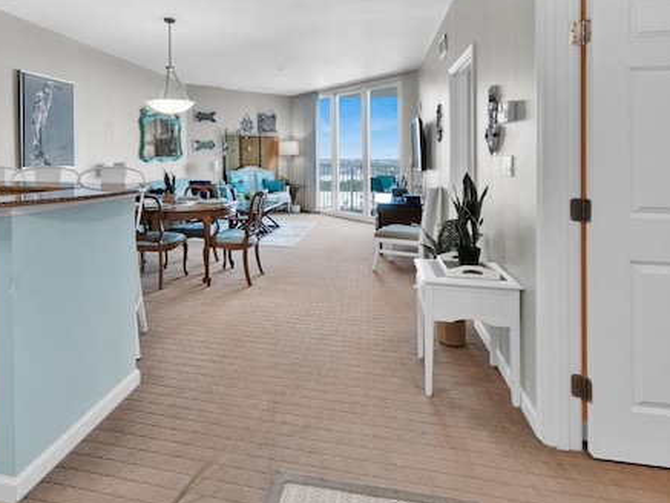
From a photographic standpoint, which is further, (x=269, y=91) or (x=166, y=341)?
(x=269, y=91)

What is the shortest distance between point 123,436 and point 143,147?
22.0ft

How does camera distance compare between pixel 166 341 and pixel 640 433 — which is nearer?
pixel 640 433

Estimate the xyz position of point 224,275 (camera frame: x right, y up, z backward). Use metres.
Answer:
(-1.16, -0.25, -5.43)

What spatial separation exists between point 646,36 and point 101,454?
8.54 ft

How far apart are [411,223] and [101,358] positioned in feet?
15.0

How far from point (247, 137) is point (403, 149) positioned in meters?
3.47

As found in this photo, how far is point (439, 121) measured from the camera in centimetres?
600

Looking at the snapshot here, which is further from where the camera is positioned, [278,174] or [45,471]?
[278,174]

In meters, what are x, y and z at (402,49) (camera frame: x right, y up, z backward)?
(0.89, 2.75, -7.33)

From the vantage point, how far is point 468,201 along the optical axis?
3.15 metres

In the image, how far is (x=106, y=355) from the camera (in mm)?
2328

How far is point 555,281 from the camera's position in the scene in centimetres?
224

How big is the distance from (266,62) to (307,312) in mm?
5226

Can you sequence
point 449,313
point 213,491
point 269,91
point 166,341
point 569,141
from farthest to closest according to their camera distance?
point 269,91, point 166,341, point 449,313, point 569,141, point 213,491

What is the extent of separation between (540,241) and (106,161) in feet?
20.9

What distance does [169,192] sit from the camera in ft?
18.4

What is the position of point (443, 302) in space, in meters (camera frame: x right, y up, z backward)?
(0.52, -0.25, -2.66)

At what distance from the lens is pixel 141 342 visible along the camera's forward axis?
131 inches

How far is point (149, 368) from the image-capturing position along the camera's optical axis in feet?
9.52

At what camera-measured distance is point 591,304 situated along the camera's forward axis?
2.18 metres

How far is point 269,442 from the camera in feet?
7.22

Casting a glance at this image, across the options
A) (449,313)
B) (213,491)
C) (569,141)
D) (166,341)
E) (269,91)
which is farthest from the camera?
(269,91)
